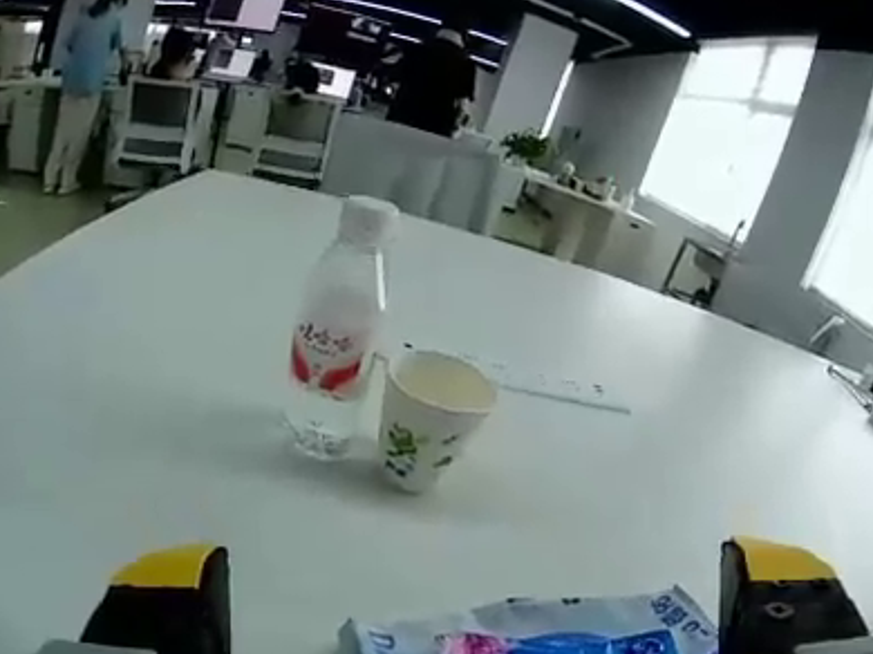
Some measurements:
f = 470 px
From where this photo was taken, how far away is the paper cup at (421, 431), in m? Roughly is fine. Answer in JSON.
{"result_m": 0.28}
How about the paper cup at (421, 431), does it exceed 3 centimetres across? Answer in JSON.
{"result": true}
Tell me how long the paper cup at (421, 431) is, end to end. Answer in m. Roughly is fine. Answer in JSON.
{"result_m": 0.09}
